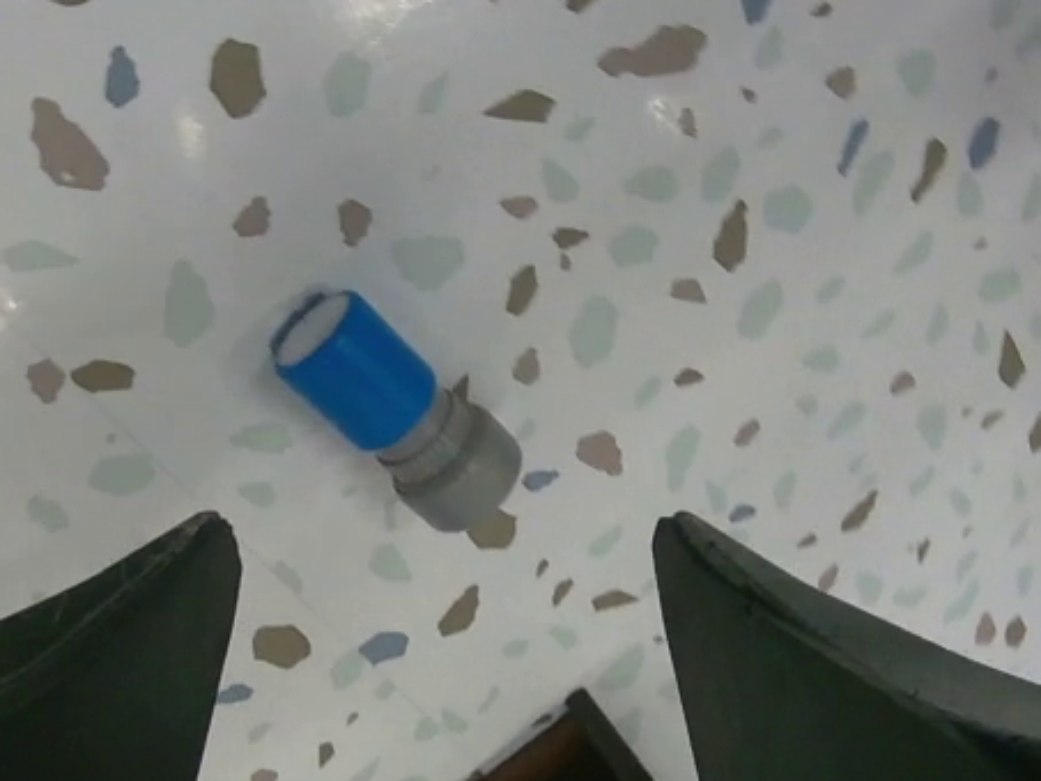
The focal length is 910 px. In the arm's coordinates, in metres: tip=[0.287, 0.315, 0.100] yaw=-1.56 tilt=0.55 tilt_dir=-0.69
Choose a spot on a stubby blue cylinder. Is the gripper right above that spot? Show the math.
Stubby blue cylinder: pixel (384, 405)
Going straight down, the gripper lands at: (333, 378)
Gap right in the image ≈ 0.012 m
Gap up in the image ≈ -0.008 m
Image right, in the arm's axes = (cos(yaw), sin(yaw)) = (cos(-1.56), sin(-1.56)) = (0.011, -1.000)
Image up, in the arm's axes = (-sin(yaw), cos(yaw)) = (1.000, 0.011)
Move = gap right × image right + gap up × image up = 0.012 × (0.011, -1.000) + (-0.008) × (1.000, 0.011) = (-0.008, -0.012) m
Goal = tip + move = (0.287, 0.315) + (-0.008, -0.012) = (0.279, 0.303) m
Distance to move = √((-0.008)² + (-0.012)²) = 0.014 m
Lined up (within 0.02 m)? 0.014 < 0.02, so yes
